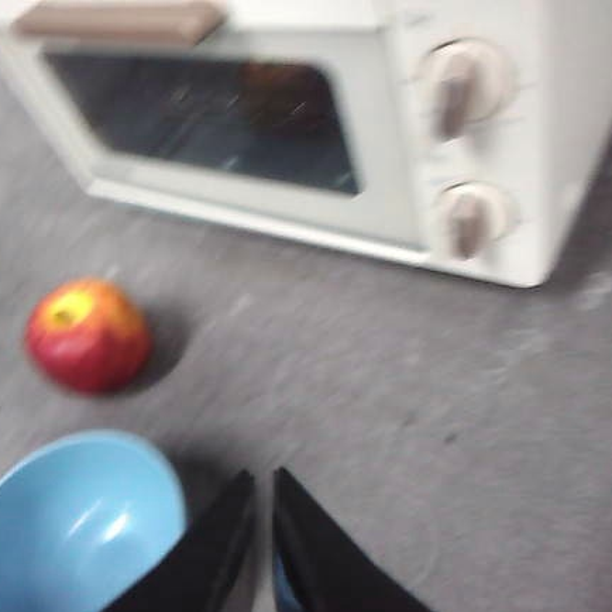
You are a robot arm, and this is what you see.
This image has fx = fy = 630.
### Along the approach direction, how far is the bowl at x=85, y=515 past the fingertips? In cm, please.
19.1 cm

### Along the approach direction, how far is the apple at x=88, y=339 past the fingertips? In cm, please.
24.9 cm

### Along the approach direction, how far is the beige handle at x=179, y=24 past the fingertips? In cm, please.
21.9 cm

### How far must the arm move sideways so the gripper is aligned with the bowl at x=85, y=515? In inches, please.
left 3.9 in

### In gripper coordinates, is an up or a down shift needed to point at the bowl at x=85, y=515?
down

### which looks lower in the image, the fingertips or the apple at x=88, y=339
the fingertips

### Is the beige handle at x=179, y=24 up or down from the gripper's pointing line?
up

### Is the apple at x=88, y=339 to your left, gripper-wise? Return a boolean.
true

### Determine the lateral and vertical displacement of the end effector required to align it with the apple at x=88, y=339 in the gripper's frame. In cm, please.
left 10.3 cm, down 6.7 cm

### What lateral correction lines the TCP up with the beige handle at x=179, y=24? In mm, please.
left 37 mm

